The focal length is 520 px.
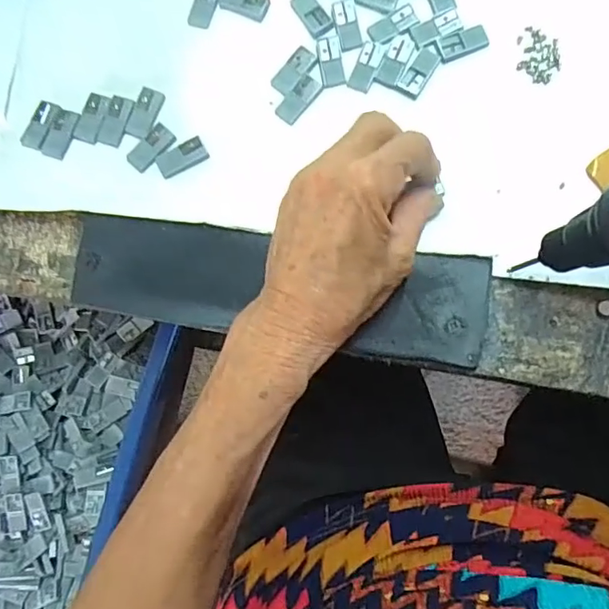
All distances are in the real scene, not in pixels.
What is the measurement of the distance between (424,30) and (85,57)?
0.20m

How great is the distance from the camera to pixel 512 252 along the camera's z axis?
266 millimetres

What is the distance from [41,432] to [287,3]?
0.34 m

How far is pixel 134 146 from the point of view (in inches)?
11.51

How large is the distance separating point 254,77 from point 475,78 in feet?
0.41

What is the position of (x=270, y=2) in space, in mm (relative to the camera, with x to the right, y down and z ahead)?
(-20, -175, 303)

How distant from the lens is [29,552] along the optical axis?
1.262 feet

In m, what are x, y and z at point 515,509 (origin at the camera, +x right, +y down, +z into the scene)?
(0.127, 0.124, 0.316)

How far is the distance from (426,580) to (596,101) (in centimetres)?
26.8

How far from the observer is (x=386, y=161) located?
22.1 cm

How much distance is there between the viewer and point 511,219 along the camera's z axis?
0.895ft

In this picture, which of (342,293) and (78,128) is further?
(78,128)

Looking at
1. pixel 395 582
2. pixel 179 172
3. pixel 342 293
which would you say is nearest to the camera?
pixel 342 293

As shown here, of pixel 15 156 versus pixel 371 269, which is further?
pixel 15 156

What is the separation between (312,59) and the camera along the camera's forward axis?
0.29m

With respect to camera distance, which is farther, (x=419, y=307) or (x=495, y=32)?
(x=495, y=32)

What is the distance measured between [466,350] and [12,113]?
0.28 m

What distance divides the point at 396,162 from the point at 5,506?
14.70 inches

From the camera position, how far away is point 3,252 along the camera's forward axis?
0.952 feet

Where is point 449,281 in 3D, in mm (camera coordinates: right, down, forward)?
(73, -12, 264)

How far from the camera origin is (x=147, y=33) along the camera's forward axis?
0.999 ft

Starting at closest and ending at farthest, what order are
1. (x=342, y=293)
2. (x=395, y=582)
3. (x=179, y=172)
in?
1. (x=342, y=293)
2. (x=395, y=582)
3. (x=179, y=172)

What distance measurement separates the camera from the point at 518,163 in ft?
0.92
